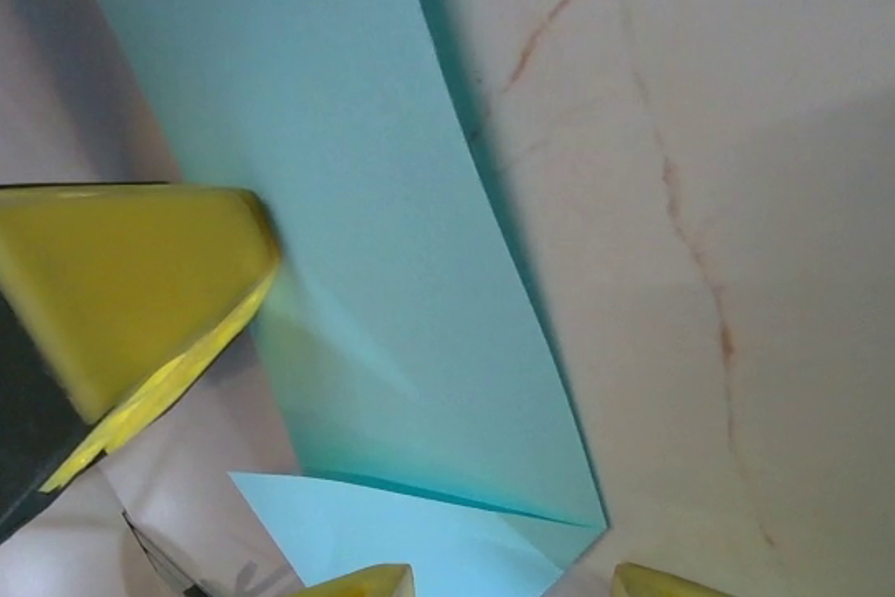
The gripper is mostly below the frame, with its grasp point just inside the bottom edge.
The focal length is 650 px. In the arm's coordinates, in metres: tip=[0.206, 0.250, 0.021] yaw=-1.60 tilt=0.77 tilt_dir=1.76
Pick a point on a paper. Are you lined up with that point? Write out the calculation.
Paper: at (412, 322)
Where the gripper would land if lowered vertically: (560, 552)
Gap right in the image: about -0.031 m
Gap up in the image: about 0.028 m
Image right, in the arm's axes = (cos(yaw), sin(yaw)) = (cos(-1.60), sin(-1.60)) = (-0.029, -1.000)
Image up, in the arm's axes = (-sin(yaw), cos(yaw)) = (1.000, -0.029)
Move = gap right * image right + gap up * image up = -0.031 * (-0.029, -1.000) + 0.028 * (1.000, -0.029) = (0.029, 0.030) m
New position = tip + move = (0.206, 0.250) + (0.029, 0.030) = (0.235, 0.280) m
Distance to move = sqrt(0.029^2 + 0.030^2) = 0.042 m
Lined up (within 0.02 m)? 0.042 >= 0.02, so no
